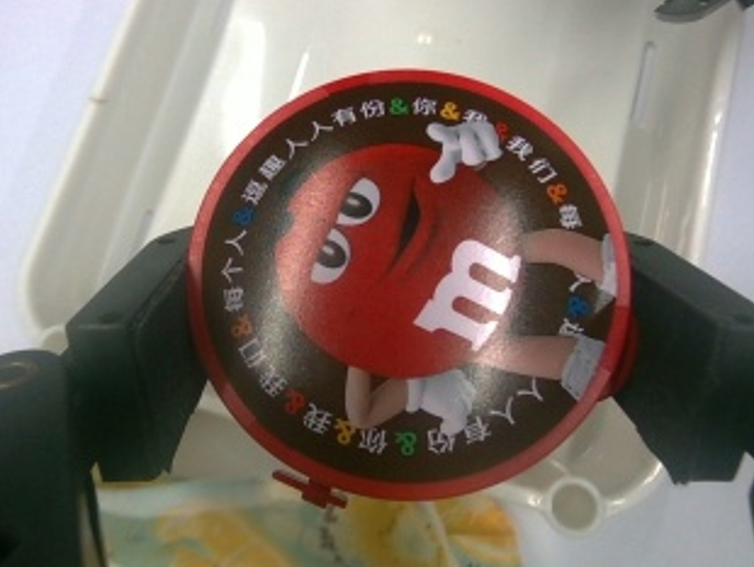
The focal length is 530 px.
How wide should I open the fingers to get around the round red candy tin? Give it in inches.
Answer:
3 inches
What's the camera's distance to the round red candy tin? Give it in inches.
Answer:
3 inches
